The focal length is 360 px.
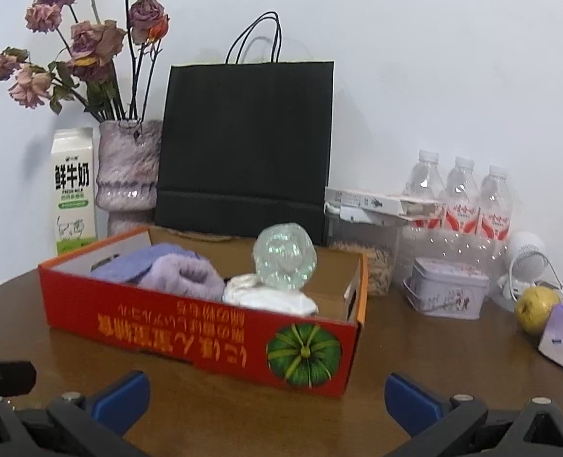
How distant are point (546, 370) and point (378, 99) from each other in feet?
1.53

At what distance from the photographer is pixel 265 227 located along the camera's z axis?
1.655 ft

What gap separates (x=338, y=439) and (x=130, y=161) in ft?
1.57

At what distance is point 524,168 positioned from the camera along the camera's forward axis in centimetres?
52.3

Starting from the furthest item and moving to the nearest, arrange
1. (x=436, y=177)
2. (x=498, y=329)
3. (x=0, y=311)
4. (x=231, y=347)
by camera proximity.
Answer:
(x=436, y=177)
(x=498, y=329)
(x=0, y=311)
(x=231, y=347)

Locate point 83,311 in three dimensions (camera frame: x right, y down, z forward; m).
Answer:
(-0.193, 0.076, 0.309)

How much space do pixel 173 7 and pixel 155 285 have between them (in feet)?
1.85

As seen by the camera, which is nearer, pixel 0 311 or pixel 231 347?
pixel 231 347

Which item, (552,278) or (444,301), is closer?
(444,301)

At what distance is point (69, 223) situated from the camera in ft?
1.70

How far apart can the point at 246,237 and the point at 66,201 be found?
0.989 feet

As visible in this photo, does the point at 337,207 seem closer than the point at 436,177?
Yes

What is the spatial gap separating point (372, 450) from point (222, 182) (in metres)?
0.40

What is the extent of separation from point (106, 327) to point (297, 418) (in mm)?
197

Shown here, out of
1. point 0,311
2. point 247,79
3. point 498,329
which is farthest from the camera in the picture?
point 247,79

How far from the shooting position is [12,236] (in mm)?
746

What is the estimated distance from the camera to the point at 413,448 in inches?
2.34

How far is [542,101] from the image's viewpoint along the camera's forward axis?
494 millimetres

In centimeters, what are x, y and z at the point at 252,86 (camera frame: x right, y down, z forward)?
(-3.8, -20.2, 48.3)

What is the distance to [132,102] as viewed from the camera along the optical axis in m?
0.50

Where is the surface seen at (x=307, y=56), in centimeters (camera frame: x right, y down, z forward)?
(4.6, -29.6, 56.6)

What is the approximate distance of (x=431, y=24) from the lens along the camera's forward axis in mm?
514

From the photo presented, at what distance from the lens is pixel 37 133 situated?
68.4 centimetres
